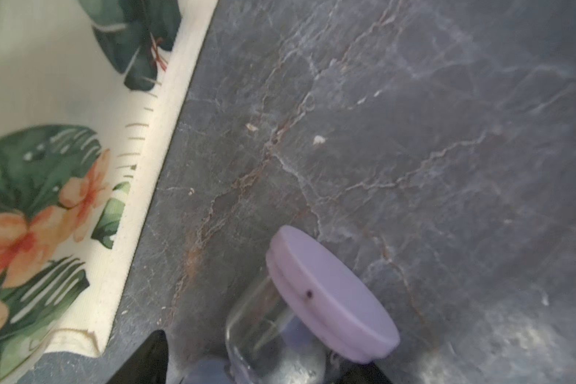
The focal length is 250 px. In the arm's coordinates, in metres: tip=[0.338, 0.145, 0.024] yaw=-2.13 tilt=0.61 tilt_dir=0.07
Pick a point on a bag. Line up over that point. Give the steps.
Bag: at (19, 224)
Spot straight below the gripper: (265, 333)
Error right in the image ≈ -0.064 m
Error up in the image ≈ 0.045 m
Image right, in the arm's axes = (cos(yaw), sin(yaw)) = (cos(-2.13), sin(-2.13)) = (-0.531, -0.848)
Image up, in the arm's axes = (-sin(yaw), cos(yaw)) = (0.848, -0.531)
Move = error right × image right + error up × image up = -0.064 × (-0.531, -0.848) + 0.045 × (0.848, -0.531) = (0.072, 0.030) m
Goal = tip + move = (0.338, 0.145) + (0.072, 0.030) = (0.410, 0.175) m
Length of the move = √(0.072² + 0.030²) = 0.078 m
Already lined up (within 0.02 m)? 0.078 ≥ 0.02, so no
